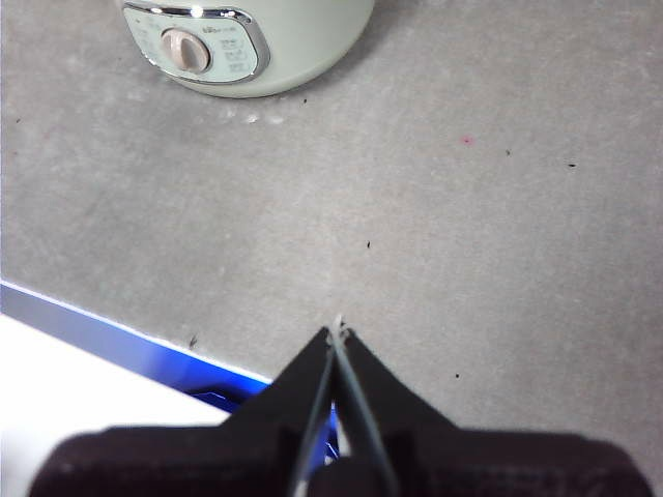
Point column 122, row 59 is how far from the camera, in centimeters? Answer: 49.4
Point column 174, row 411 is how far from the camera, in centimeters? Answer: 35.6
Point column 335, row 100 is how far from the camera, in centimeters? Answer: 44.8
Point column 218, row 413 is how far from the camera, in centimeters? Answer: 35.3
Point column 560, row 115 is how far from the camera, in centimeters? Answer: 41.6
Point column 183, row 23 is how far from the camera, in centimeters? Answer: 35.8
